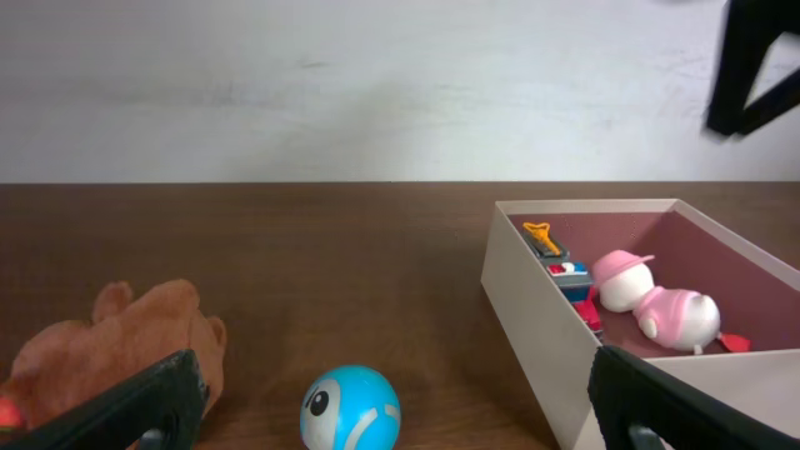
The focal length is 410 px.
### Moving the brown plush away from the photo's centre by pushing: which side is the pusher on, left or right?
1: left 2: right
2

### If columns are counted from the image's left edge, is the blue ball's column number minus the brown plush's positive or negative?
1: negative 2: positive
2

